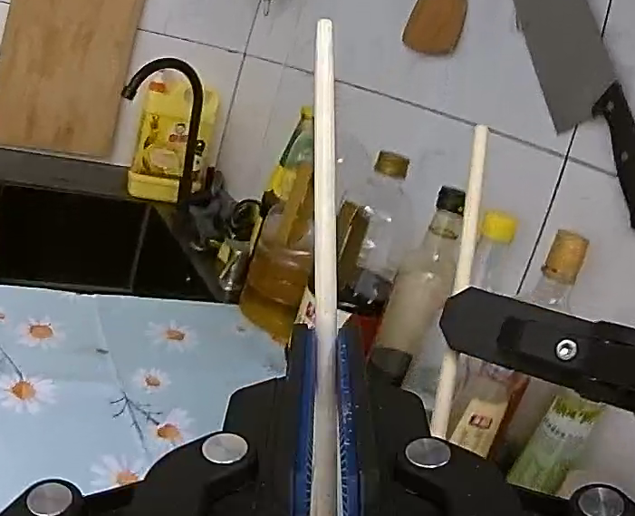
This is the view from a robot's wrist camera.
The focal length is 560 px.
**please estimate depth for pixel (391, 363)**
56.0 cm

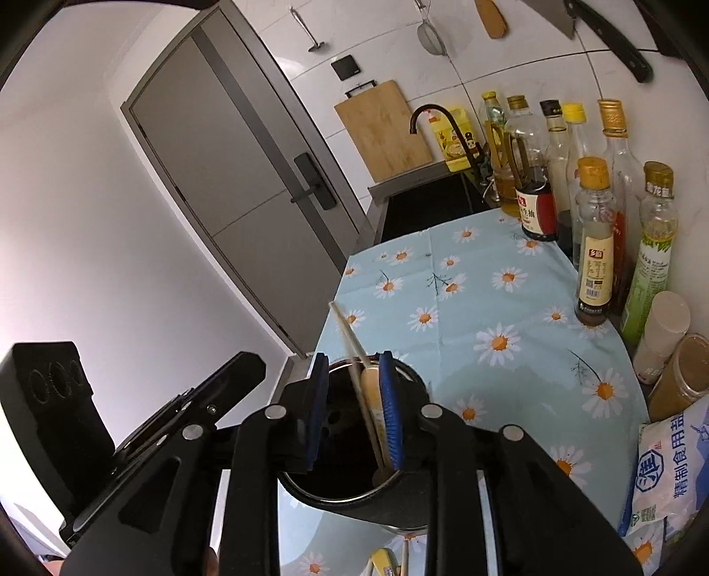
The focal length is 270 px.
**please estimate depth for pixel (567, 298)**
29.2 cm

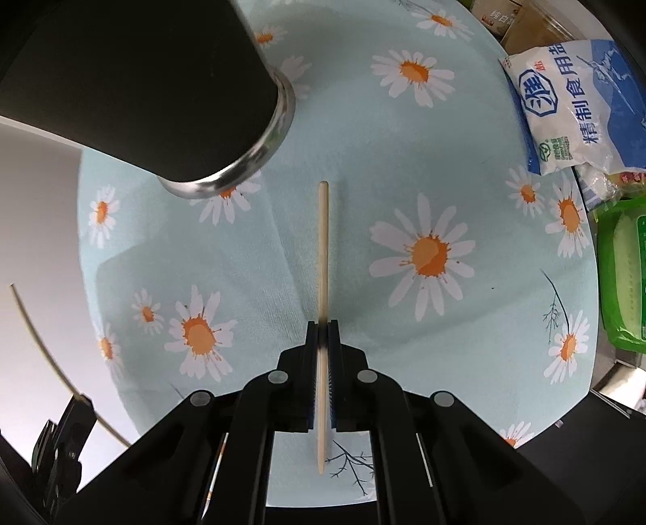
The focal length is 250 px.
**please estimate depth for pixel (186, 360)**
15.3 cm

